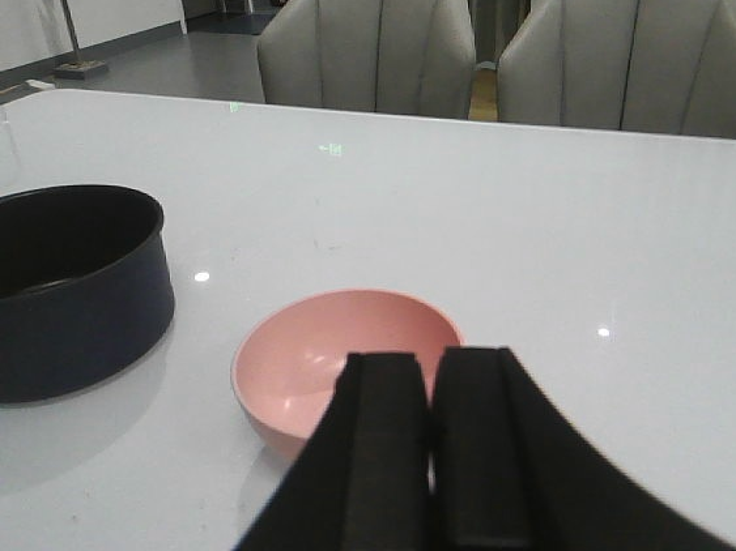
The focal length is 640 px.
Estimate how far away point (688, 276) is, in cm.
54.5
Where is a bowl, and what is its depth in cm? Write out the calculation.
Location: (289, 362)
Endpoints: (241, 404), (438, 311)
Size in the image = sqrt((438 - 241)^2 + (404 - 311)^2) = 218 px
Physical size: about 13.0 cm
Distance from the camera = focal length * physical size / size in the image = 640 * 13.0 / 218 = 38.2 cm
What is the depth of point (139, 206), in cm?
52.3
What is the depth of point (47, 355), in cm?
41.0
